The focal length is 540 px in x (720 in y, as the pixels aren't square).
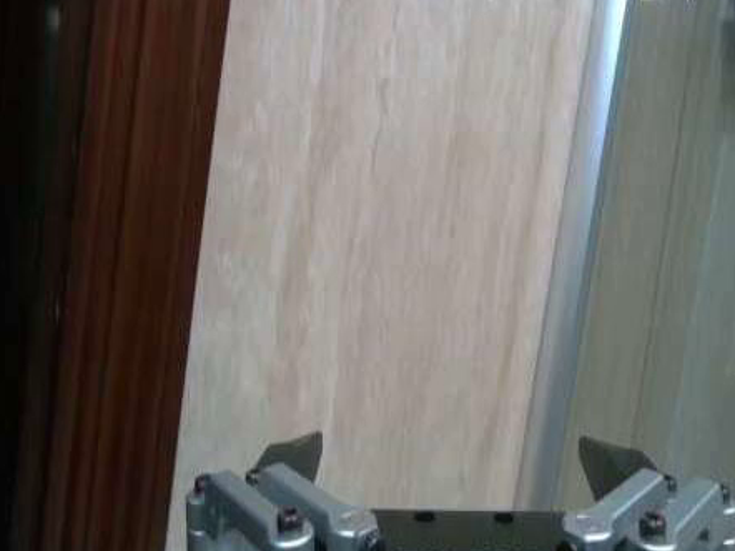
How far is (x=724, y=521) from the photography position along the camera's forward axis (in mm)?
136

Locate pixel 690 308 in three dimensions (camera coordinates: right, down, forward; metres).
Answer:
(0.370, 0.029, 0.585)

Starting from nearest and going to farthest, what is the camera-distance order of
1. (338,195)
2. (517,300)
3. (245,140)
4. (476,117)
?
1. (245,140)
2. (338,195)
3. (476,117)
4. (517,300)

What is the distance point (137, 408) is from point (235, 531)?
0.193 meters

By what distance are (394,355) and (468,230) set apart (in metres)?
0.125

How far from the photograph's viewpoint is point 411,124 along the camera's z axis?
0.458 meters

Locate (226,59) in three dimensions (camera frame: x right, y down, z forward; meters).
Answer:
(-0.084, -0.099, 0.341)

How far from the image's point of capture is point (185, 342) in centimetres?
33.4

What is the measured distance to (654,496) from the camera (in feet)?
0.439

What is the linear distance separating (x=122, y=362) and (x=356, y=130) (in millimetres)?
202

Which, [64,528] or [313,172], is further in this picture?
[313,172]

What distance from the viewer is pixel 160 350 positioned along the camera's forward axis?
32.7 centimetres

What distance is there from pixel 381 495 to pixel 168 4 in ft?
1.148

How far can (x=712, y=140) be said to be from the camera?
581mm

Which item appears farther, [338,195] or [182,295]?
[338,195]

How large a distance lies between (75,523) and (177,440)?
0.059m

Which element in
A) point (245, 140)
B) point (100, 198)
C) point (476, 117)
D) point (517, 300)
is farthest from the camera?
point (517, 300)

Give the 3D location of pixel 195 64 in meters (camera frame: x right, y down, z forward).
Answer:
(-0.094, -0.088, 0.315)

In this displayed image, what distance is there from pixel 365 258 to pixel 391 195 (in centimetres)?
4.6

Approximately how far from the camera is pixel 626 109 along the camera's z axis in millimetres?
646

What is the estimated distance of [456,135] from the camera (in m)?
0.500

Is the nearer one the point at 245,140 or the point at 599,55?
the point at 245,140

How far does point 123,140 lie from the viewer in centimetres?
30.2
